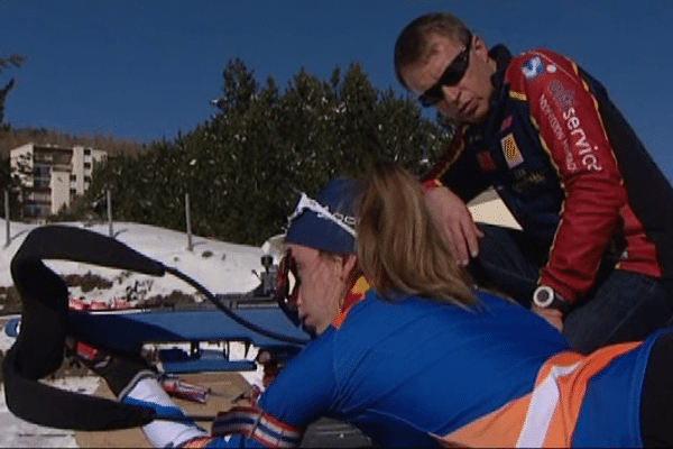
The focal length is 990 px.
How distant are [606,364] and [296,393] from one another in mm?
557

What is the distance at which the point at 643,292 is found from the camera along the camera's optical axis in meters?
2.44

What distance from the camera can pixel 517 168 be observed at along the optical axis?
2578 mm

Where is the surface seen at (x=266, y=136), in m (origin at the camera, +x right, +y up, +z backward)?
(-1.80, 2.27, -25.52)

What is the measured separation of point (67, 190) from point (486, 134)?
74334mm

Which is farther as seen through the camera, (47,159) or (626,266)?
(47,159)

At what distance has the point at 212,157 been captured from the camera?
2608 centimetres

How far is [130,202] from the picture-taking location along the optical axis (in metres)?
29.5

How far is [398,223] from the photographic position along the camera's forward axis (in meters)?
1.99

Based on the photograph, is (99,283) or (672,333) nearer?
(672,333)

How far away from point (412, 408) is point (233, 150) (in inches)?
933

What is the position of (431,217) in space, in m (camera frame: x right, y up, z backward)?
(0.20, 0.02, -2.05)

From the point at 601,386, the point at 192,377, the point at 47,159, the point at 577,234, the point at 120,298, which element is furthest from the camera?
the point at 47,159

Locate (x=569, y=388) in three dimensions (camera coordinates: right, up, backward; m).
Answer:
(0.40, -0.28, -1.70)

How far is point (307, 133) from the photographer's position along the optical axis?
25.9 m

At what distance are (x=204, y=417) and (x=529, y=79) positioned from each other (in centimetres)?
113

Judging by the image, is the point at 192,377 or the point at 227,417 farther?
the point at 192,377

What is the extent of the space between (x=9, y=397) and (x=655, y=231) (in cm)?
159

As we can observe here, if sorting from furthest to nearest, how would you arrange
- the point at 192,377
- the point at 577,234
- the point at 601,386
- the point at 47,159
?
1. the point at 47,159
2. the point at 192,377
3. the point at 577,234
4. the point at 601,386

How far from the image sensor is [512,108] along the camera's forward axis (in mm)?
2500

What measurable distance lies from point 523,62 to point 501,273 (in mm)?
594

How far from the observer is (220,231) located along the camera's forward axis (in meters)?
25.0

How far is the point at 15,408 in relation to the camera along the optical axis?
6.91 ft
